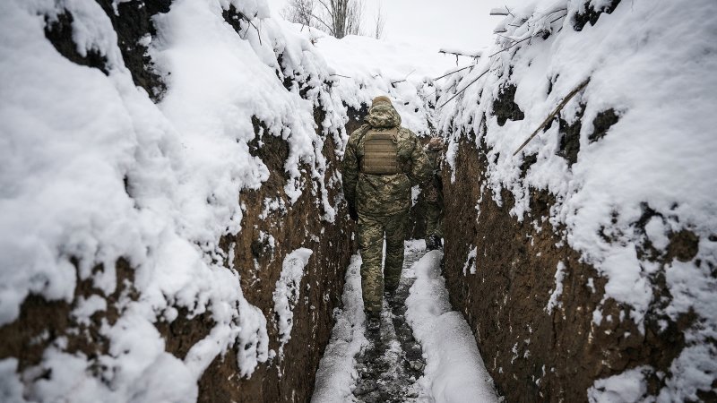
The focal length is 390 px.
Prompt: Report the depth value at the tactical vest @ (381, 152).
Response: 3.01 m, roughly.

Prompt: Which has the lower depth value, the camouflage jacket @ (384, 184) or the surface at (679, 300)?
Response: the surface at (679, 300)

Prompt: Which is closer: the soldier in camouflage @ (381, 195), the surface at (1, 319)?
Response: The surface at (1, 319), by the look of it.

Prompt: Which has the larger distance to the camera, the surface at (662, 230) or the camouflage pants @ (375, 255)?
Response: The camouflage pants @ (375, 255), it's more distant.

